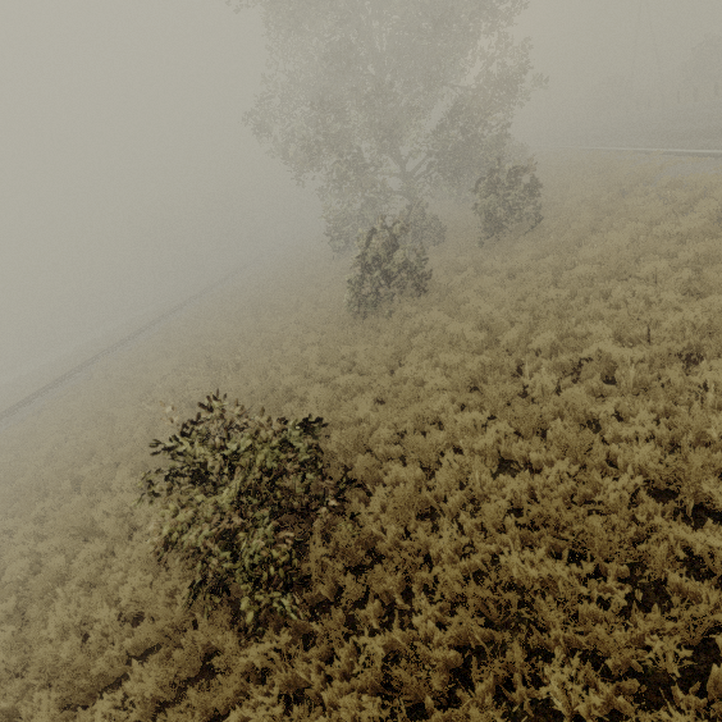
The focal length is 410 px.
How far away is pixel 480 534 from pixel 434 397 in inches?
138

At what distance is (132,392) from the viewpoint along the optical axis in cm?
1792

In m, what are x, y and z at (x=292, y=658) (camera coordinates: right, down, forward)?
(-0.86, 3.73, 4.95)

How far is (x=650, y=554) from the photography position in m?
4.41

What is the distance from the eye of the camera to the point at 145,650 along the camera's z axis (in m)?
6.10

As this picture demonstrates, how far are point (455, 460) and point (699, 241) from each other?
8941mm

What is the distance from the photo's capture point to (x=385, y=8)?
73.1 feet

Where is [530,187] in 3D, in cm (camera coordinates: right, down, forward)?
(693, -708, 1732)

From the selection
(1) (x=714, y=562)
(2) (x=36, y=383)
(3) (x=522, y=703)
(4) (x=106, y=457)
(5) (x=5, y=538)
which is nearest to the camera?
(3) (x=522, y=703)

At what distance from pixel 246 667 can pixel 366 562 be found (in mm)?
1955

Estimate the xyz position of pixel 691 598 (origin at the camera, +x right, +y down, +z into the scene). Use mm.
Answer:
(3338, 2409, 4121)

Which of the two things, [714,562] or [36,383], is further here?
[36,383]

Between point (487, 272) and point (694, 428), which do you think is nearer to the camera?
point (694, 428)

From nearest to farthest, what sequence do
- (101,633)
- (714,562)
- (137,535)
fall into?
(714,562) < (101,633) < (137,535)

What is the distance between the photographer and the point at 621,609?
4.33 m

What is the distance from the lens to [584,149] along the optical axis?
105ft

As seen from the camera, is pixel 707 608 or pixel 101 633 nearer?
pixel 707 608

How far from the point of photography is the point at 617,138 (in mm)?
29451

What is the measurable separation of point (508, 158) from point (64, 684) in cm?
3460

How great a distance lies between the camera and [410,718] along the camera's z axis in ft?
13.5
